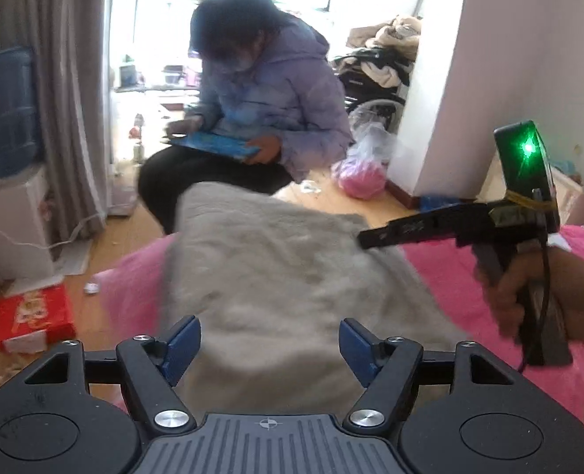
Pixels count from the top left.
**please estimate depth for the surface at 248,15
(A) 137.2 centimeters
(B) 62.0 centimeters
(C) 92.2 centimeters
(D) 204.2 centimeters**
(B) 62.0 centimeters

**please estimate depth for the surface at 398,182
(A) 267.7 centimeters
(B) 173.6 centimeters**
(B) 173.6 centimeters

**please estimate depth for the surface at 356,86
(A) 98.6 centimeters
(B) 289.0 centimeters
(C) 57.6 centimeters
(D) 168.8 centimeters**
(D) 168.8 centimeters

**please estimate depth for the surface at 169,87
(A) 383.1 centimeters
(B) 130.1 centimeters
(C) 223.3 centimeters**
(B) 130.1 centimeters

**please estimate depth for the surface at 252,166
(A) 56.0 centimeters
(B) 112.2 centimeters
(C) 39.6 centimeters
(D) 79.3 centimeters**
(D) 79.3 centimeters

